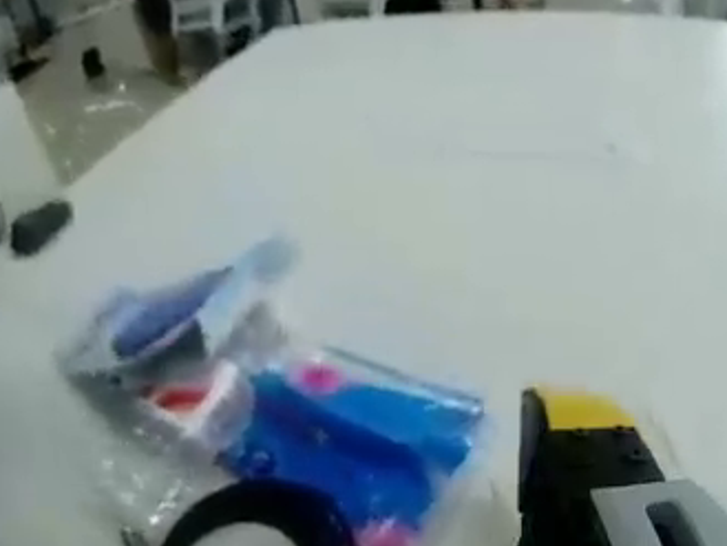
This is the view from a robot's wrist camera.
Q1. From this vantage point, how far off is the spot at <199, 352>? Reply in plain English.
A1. From where the picture was taken, the spot at <199, 352> is about 8.4 in away.

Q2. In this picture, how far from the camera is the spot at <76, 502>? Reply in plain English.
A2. The distance from the camera to the spot at <76, 502> is 9.3 in.

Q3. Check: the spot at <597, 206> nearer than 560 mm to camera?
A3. yes

